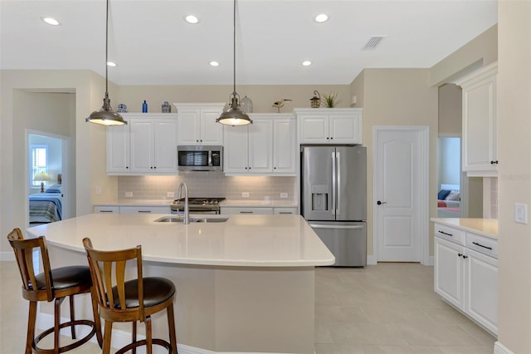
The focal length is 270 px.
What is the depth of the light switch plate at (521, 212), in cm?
188.5
